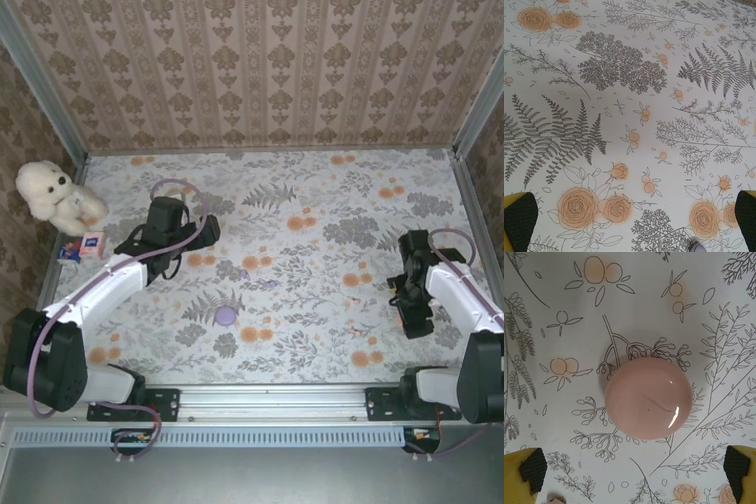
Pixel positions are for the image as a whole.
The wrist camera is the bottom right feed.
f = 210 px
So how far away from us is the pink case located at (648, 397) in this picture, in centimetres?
11
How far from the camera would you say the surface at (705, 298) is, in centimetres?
11
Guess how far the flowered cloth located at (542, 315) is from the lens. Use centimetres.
11
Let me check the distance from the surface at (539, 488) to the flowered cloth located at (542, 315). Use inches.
3
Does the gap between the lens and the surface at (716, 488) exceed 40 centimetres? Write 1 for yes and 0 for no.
0
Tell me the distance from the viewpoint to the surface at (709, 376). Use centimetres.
12
